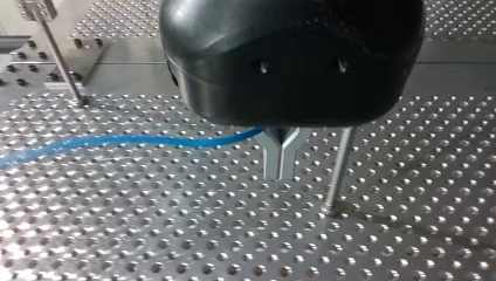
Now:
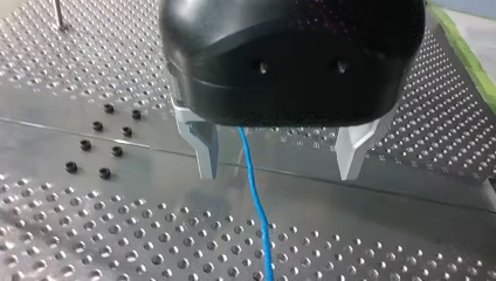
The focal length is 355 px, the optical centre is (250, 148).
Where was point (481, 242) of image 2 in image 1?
out of view
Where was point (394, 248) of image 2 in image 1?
[448, 97]
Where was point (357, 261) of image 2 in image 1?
[417, 109]
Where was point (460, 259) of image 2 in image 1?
out of view
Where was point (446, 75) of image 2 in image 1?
out of view
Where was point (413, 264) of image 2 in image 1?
[465, 105]
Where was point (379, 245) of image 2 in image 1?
[434, 97]
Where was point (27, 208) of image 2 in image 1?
[167, 110]
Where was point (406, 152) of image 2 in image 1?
[450, 32]
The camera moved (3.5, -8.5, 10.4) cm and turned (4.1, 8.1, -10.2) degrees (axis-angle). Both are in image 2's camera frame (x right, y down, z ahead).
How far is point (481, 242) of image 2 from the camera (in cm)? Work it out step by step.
Match in image 1: out of view, so can't triangulate
Estimated depth ≈ 35.5 cm
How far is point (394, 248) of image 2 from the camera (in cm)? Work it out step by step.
Match in image 1: (448, 97)
Lens distortion: small
With the camera's turn undone = (448, 97) rotated by (-4.1, -8.1, 10.2) degrees = (389, 154)
Shift in y = 154 - 248 = -94 px
Pixels from centre = 154 - 148 = 6 px
Depth = (focal length * move down - pixels from centre * move ahead) / shift = (355 * (-8.5) - 6 * 10.4) / (-94) = (-3017.5 - 62.4) / (-94) = -3079.9 / (-94) = 32.8 cm
